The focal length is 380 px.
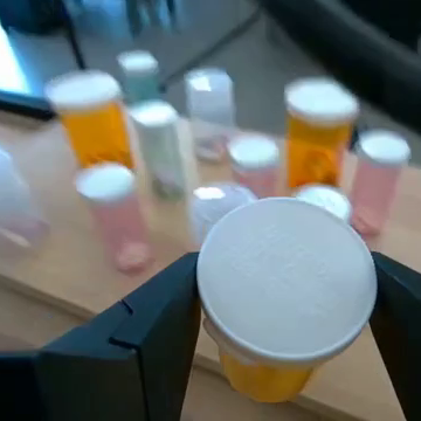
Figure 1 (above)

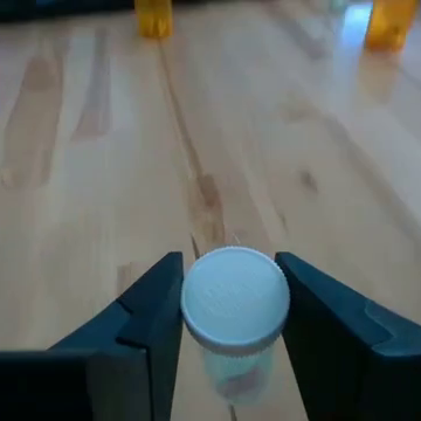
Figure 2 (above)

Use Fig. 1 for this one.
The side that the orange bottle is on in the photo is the right.
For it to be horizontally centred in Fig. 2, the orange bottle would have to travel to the left.
